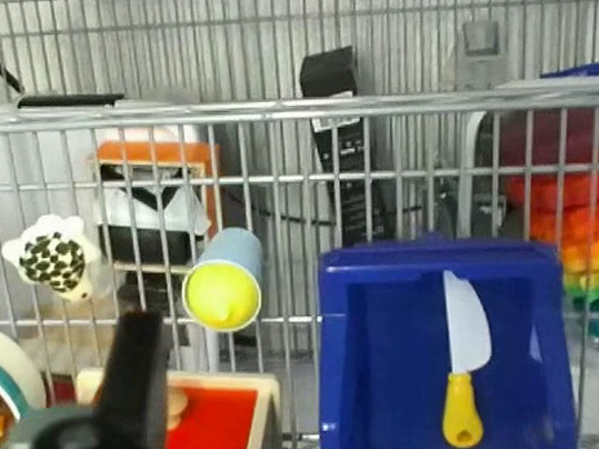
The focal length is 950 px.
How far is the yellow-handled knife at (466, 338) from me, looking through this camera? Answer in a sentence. Its depth is about 0.626 meters.
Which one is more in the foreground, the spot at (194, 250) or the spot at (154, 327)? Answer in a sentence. The spot at (154, 327) is nearer the lens.
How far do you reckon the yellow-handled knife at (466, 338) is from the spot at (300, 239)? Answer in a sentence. I get 0.747 meters.
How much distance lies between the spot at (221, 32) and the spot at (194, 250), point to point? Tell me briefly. ~0.376 meters
